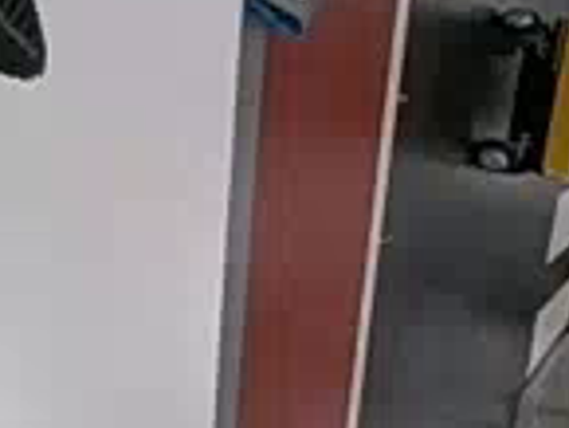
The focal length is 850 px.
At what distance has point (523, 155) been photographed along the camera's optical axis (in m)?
3.98

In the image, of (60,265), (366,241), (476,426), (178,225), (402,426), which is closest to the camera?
(60,265)

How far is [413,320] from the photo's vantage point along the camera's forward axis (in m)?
3.79

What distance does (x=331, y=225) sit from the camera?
2.83 metres

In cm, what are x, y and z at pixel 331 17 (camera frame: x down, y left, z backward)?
(-57.6, -14.8, -257.8)

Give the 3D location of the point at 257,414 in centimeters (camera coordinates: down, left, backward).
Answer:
(61.1, 7.8, -256.9)

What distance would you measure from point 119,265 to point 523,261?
5.57m

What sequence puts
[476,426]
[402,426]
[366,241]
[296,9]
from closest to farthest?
[296,9] < [366,241] < [402,426] < [476,426]

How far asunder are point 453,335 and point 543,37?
1601 millimetres

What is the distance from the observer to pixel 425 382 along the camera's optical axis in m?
4.12

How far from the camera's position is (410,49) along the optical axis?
3185mm

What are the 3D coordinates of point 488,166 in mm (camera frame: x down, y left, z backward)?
(-222, -979, -4011)

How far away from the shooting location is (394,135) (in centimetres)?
321.2

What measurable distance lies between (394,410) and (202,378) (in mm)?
3357

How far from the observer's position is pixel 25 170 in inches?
15.81

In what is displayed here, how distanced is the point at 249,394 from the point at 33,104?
86.31 inches

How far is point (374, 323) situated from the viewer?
335.8 centimetres

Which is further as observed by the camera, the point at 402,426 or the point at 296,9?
the point at 402,426

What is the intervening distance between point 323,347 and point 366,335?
0.42 m

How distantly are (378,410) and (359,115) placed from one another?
1384 mm

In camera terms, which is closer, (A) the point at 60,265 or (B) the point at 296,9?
(A) the point at 60,265

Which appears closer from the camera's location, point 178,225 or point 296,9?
point 178,225

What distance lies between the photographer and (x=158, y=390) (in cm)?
52.1
